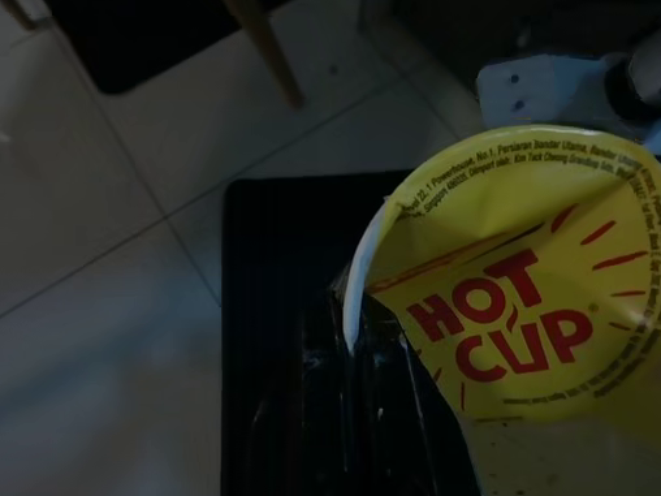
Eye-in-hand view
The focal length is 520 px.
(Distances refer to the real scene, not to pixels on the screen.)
Operator: I'd like to know the distance between point (635, 176) and point (190, 352). No need to be exact. Answer in a sentence.
Robot: In the real scene, point (635, 176) and point (190, 352) are separated by 902 millimetres, point to point.
Operator: How much distance separates the camera from point (156, 264)? No need to be exact. Answer in a sentence.
Robot: The estimated depth of point (156, 264) from the camera is 981 millimetres.
Operator: How far does point (583, 95) lie from the point of view of this shot? No need to be exact. Answer in a sentence.
Robot: Measured from the camera, point (583, 95) is 410 millimetres away.
Operator: How far is point (635, 176) from me, looking through this camera? No need to be exact. Answer in a sentence.
Robot: Relative to the camera, point (635, 176) sits at a depth of 106 millimetres.
Operator: Point (569, 205) — depth? No need to be exact. Answer in a sentence.
Robot: In camera coordinates, point (569, 205) has a depth of 111 millimetres.
Operator: which one closer to camera, point (553, 218) or point (5, 137)? Answer in a sentence.
Robot: Looking at point (553, 218) and point (5, 137), what sits nearer the lens is point (553, 218).
Operator: Is distance camera to point (190, 352) smaller than 700 millimetres?
Robot: No.
Operator: Tell me how far it is between point (156, 264) and point (553, 218). No need to be exact. Answer in a sentence.
Robot: The distance from point (156, 264) to point (553, 218) is 944 millimetres.
